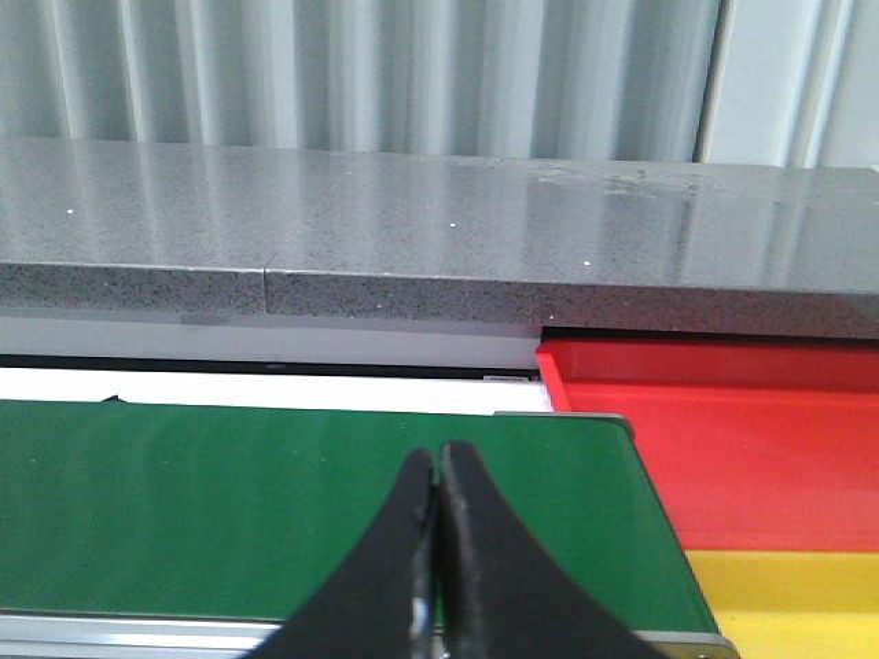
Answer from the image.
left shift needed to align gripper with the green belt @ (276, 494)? Yep.
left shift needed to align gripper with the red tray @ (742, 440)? Nope.
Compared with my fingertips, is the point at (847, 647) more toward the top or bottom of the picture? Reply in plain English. The point at (847, 647) is nearer the bottom of the picture than the fingertips.
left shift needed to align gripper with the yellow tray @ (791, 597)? Nope.
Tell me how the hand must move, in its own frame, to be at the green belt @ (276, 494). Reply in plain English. Move 7.7 cm left, 11.8 cm down and 16.6 cm forward.
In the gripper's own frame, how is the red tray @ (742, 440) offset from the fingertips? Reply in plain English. Measured from the fingertips in the gripper's own frame, the red tray @ (742, 440) lies 21.5 cm right, 18.6 cm down and 33.1 cm forward.
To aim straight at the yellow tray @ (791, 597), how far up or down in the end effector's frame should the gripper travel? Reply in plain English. Looks like 18.2 cm down.
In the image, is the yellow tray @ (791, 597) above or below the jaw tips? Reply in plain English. The yellow tray @ (791, 597) appears below the jaw tips in the image.
